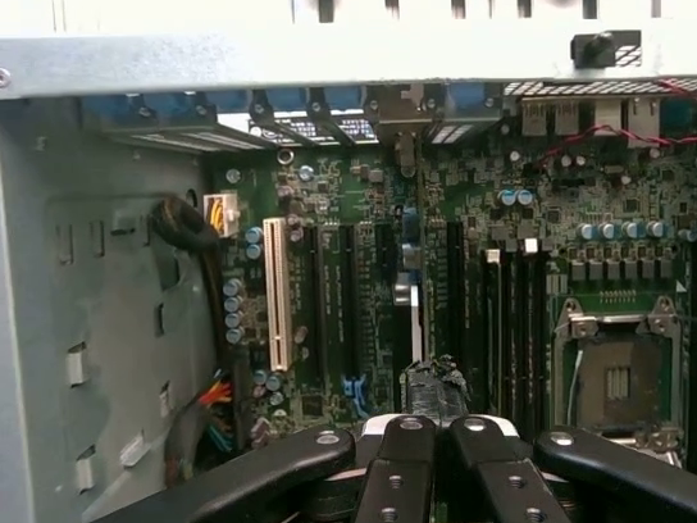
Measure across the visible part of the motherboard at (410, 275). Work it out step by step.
Actual size ~ 27.5 cm
Edges: (223, 278), (692, 272)
Size in the image = sqrt((692 - 223)**2 + (278 - 272)**2) = 469 px
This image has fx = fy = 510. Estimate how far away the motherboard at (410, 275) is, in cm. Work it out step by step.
Depth = focal length * actual size / size in the image = 510 * 27.5 / 469 = 29.9 cm
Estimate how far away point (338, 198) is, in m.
0.290
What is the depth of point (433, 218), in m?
0.291
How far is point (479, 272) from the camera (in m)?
0.293
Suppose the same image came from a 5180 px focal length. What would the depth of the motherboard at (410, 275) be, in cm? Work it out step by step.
Depth = focal length * actual size / size in the image = 5180 * 27.5 / 469 = 303.7 cm
